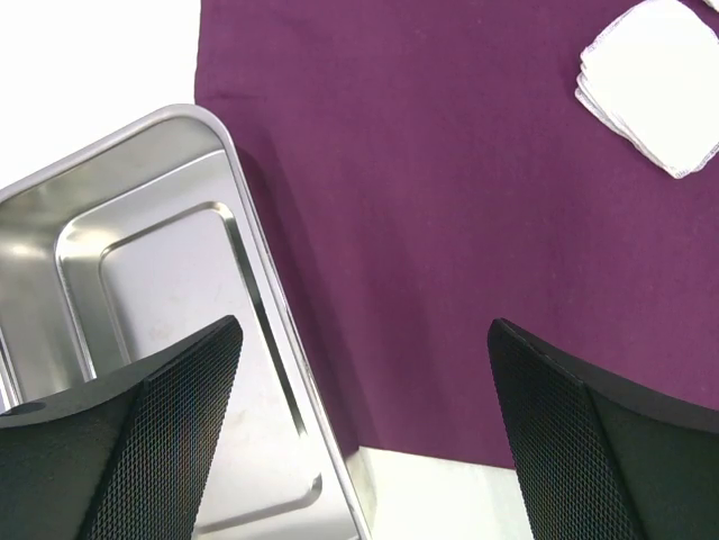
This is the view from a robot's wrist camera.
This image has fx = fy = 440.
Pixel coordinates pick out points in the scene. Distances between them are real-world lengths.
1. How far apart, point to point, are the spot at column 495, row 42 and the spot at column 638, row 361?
approximately 16.6 cm
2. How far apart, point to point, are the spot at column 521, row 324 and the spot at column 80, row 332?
approximately 24.8 cm
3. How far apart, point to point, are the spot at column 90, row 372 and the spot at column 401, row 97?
approximately 23.1 cm
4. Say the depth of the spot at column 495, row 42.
approximately 21.3 cm
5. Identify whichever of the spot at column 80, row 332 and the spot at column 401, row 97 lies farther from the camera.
the spot at column 80, row 332
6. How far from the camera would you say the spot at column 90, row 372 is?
approximately 24.9 cm
